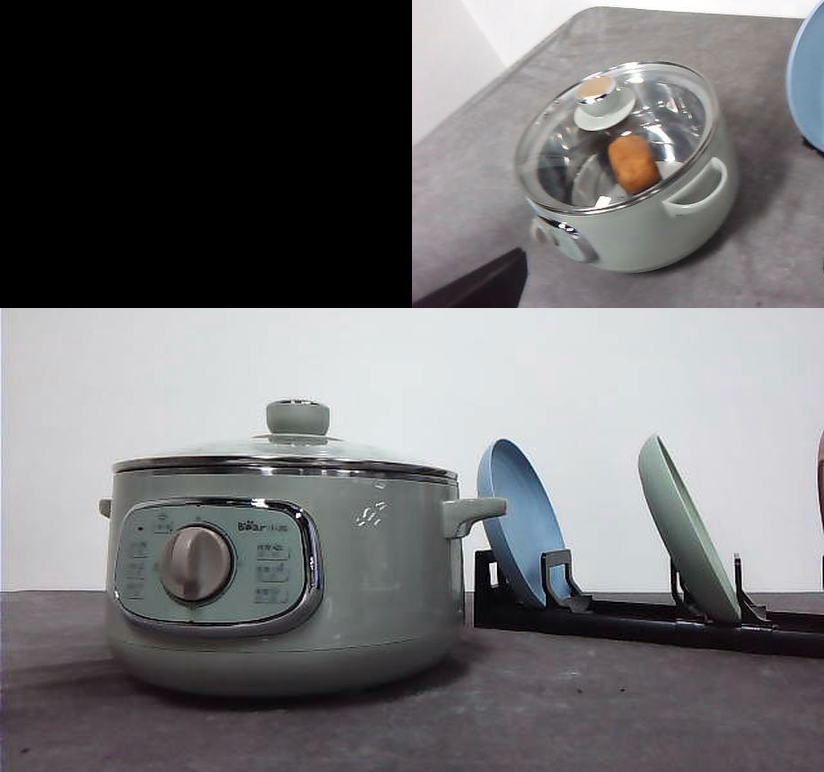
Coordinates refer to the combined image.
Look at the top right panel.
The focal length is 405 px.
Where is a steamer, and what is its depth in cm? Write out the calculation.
Position in the image: (681, 234)
Endpoints: (530, 202), (729, 136)
Size in pixels = sqrt((729 - 530)**2 + (202 - 136)**2) = 210 px
True size ~ 22.3 cm
Distance from the camera = focal length * true size / size in pixels = 405 * 22.3 / 210 = 43.0 cm
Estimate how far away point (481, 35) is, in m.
1.506
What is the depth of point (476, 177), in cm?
69.6
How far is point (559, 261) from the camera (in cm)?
52.5
